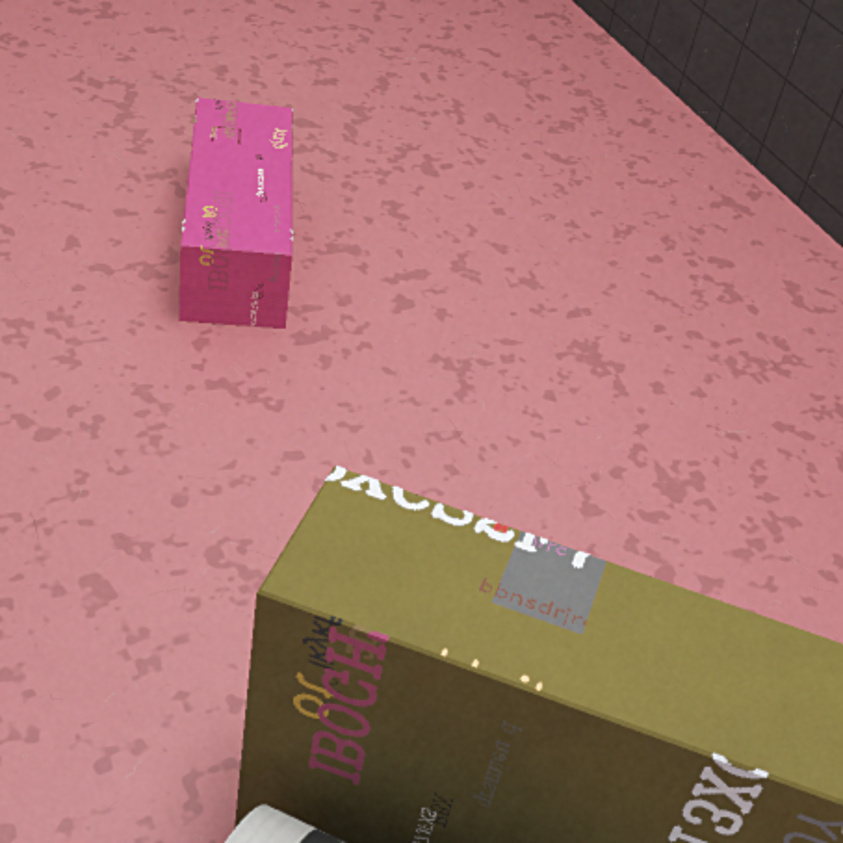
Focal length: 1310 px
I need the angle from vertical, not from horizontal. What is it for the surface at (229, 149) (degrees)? 90 deg
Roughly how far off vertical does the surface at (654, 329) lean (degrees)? 90 deg
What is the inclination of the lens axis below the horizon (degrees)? 41 deg
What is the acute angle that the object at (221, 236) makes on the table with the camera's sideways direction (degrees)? 86 deg
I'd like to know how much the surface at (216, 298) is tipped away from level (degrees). 90 deg
